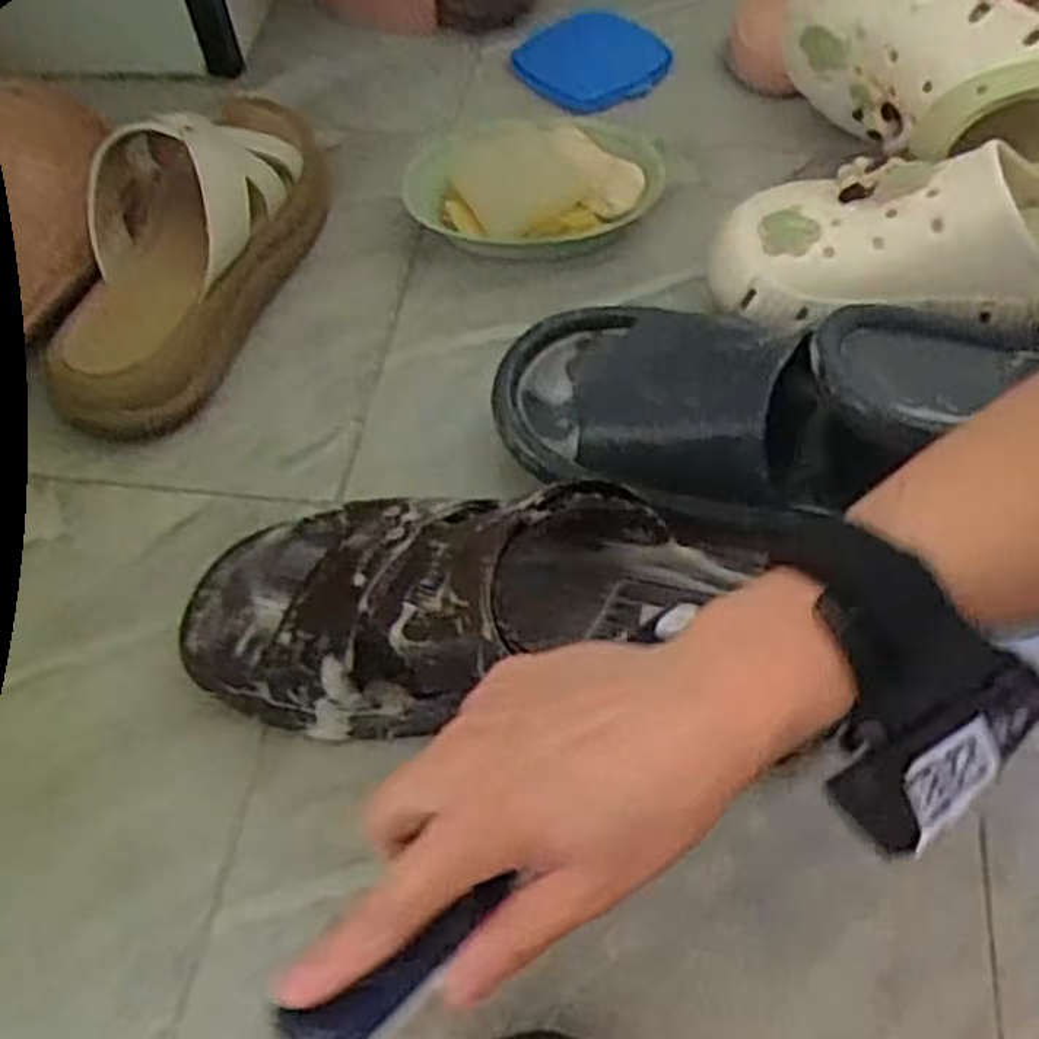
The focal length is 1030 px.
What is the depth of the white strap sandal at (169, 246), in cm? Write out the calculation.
Edges: (232, 98), (147, 438)
Actual size ≈ 20.0 cm
Size in pixels = √((232 - 147)² + (438 - 98)²) = 350 px
Depth = focal length × actual size / size in pixels = 1030 × 20.0 / 350 = 58.9 cm
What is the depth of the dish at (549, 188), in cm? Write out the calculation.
Edges: (401, 192), (666, 183)
Actual size ≈ 15.9 cm
Size in pixels = √((666 - 401)² + (192 - 183)²) = 265 px
Depth = focal length × actual size / size in pixels = 1030 × 15.9 / 265 = 61.8 cm
